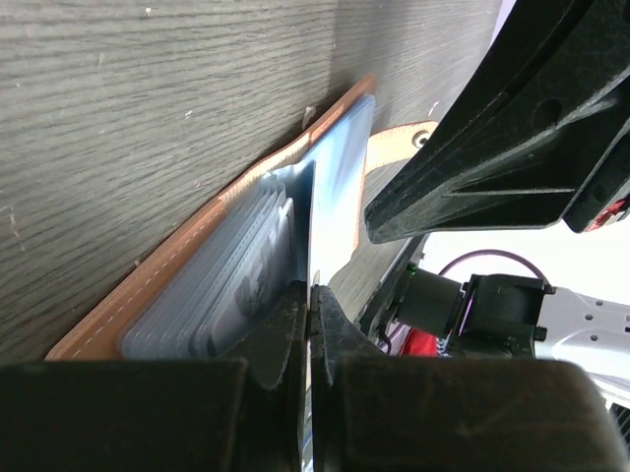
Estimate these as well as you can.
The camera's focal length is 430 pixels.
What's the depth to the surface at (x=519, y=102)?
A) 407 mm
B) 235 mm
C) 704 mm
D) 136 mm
D
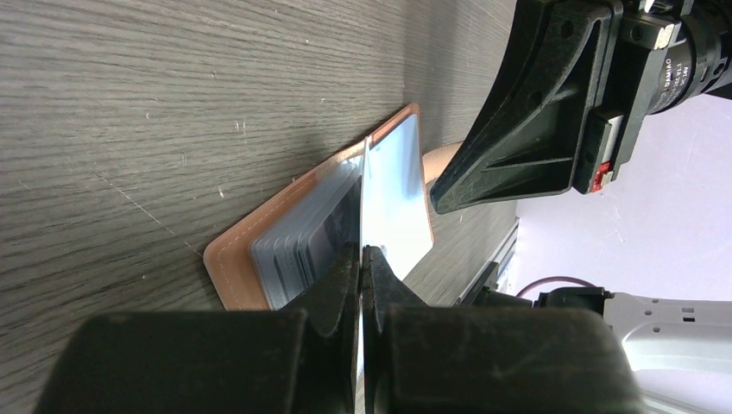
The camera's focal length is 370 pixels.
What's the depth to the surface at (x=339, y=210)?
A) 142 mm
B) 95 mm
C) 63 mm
A
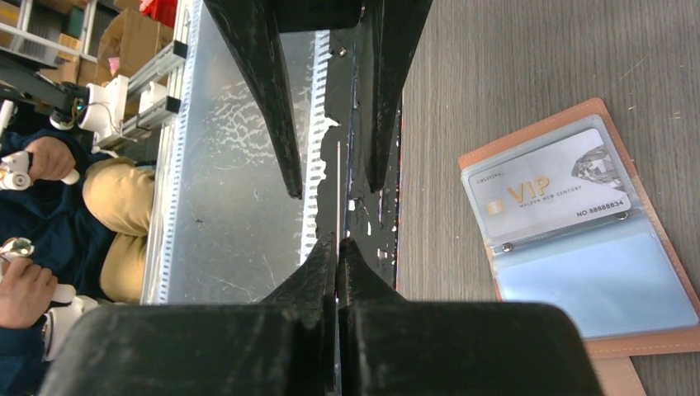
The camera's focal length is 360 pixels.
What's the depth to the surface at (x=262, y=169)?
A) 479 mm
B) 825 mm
A
